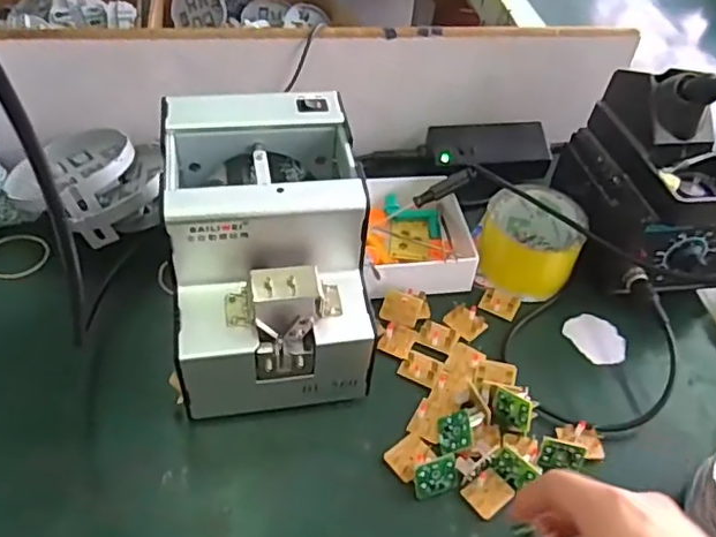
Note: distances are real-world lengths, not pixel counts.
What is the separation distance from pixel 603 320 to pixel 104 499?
39.9 cm

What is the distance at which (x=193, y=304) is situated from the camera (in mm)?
417

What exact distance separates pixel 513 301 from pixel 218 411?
251 millimetres

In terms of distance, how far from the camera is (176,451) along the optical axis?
17.04 inches

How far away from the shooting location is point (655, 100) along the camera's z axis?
19.94 inches

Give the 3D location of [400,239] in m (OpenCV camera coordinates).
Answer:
(0.038, -0.026, 0.579)

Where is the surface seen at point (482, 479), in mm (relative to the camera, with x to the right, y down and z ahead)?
(82, 140, 425)

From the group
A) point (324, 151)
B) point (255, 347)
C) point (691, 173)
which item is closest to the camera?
point (255, 347)

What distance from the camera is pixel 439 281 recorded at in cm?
52.9

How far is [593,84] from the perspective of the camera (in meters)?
0.641

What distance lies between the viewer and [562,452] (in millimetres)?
435

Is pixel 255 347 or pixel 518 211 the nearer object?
pixel 255 347

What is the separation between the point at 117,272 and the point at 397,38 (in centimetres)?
31.7

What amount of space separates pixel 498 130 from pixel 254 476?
41.0 cm

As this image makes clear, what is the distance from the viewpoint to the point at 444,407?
46.2 cm

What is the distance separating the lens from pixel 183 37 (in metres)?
0.558

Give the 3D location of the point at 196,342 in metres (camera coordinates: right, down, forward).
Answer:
(-0.100, 0.046, 0.402)

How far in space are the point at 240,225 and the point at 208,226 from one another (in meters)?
0.019

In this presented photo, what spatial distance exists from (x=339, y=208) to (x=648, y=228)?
10.01 inches

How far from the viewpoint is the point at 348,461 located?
0.435 meters

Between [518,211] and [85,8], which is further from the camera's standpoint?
[85,8]

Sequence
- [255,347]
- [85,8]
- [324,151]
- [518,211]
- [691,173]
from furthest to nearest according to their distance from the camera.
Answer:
1. [85,8]
2. [518,211]
3. [691,173]
4. [324,151]
5. [255,347]

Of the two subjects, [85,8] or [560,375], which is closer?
[560,375]
